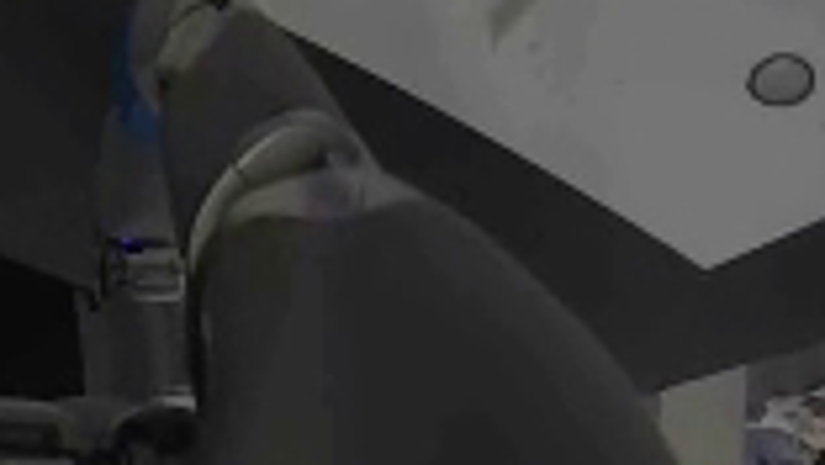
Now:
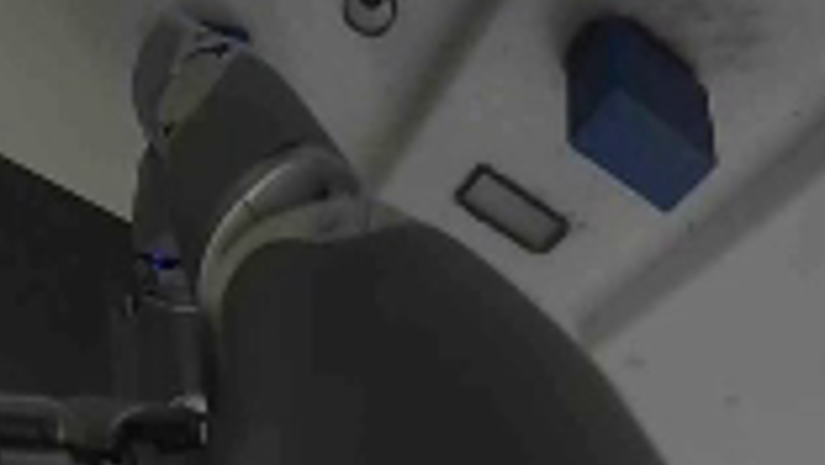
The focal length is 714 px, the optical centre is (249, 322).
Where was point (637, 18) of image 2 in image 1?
out of view
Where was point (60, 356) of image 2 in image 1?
[88, 99]
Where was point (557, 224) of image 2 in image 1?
out of view
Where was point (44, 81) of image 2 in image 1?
out of view
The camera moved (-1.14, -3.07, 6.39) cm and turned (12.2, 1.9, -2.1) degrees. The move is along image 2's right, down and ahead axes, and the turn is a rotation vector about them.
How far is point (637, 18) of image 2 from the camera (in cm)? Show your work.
Match in image 1: out of view, so can't triangulate
Depth ≈ 10.4 cm
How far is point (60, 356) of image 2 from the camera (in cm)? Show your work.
Match in image 1: (88, 99)
Lens distortion: too large to triangulate
Depth ≈ 30.4 cm
